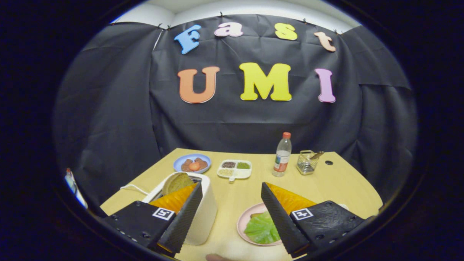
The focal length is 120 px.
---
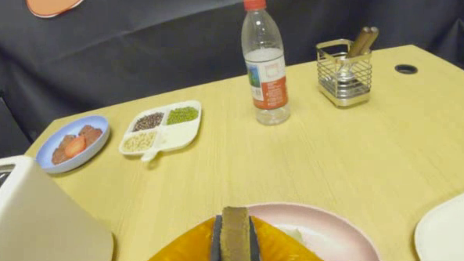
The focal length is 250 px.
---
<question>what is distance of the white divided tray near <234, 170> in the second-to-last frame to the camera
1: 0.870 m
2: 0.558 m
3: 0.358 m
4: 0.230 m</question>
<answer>2: 0.558 m</answer>
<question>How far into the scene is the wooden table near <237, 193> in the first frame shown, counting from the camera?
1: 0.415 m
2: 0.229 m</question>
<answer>1: 0.415 m</answer>
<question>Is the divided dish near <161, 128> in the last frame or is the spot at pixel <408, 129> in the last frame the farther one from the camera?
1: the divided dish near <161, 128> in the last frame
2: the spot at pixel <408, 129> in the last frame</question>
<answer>1: the divided dish near <161, 128> in the last frame</answer>
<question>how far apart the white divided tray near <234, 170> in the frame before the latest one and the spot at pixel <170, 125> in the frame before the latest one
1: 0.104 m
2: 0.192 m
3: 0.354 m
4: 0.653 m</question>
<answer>4: 0.653 m</answer>
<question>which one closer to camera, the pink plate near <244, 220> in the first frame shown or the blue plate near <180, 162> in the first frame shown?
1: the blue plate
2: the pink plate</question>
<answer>2: the pink plate</answer>
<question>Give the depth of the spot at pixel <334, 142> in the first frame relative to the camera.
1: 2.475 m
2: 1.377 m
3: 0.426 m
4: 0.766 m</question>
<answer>4: 0.766 m</answer>
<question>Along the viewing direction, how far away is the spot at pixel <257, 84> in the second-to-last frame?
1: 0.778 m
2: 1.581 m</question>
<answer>1: 0.778 m</answer>
